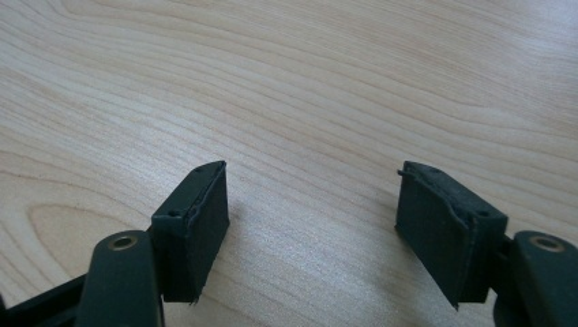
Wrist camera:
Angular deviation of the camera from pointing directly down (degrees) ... 30
